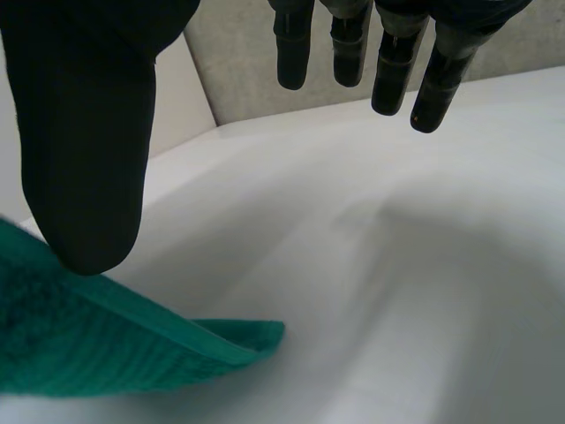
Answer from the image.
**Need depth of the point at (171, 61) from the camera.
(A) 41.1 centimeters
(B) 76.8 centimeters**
(B) 76.8 centimeters

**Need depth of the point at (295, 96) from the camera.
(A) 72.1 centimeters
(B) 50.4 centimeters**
(A) 72.1 centimeters

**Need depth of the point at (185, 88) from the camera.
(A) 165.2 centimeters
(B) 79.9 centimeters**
(B) 79.9 centimeters

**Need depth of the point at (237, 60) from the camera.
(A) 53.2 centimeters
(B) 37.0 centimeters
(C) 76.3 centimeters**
(C) 76.3 centimeters

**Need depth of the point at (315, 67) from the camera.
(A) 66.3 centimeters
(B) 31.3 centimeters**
(A) 66.3 centimeters

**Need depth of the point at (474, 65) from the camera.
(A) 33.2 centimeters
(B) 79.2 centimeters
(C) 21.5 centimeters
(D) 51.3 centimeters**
(D) 51.3 centimeters

